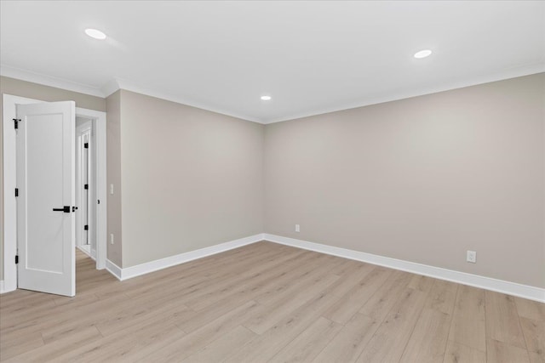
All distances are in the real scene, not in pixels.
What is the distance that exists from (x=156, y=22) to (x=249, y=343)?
8.54ft

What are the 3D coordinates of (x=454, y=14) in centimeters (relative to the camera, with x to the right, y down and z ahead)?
(135, -124, 183)

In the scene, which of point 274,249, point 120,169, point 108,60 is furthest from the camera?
point 274,249

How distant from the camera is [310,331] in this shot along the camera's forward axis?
6.84 ft

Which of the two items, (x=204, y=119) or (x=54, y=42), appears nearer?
(x=54, y=42)

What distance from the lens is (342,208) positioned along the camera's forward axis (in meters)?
4.08

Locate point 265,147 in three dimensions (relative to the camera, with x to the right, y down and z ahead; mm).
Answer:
(-152, -714, 5164)

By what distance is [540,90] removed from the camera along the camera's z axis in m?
2.61

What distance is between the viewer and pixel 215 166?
4238 mm

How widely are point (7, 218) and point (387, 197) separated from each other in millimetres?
4756

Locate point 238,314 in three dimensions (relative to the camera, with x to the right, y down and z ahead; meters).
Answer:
(-0.33, 1.26, 2.32)

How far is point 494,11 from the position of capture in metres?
1.79

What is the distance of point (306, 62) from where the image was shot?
258 cm

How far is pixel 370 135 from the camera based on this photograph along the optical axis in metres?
3.77

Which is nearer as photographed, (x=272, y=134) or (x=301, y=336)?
(x=301, y=336)

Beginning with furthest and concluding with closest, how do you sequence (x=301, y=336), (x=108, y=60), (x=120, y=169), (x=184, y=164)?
(x=184, y=164)
(x=120, y=169)
(x=108, y=60)
(x=301, y=336)

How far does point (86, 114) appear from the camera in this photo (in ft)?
10.7

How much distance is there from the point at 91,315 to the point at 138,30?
258 cm

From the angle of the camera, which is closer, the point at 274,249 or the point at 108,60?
the point at 108,60

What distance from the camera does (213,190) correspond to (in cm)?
422

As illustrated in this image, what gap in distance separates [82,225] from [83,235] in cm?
18

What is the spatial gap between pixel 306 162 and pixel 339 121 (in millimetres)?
921

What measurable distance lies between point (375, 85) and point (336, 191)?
5.67ft
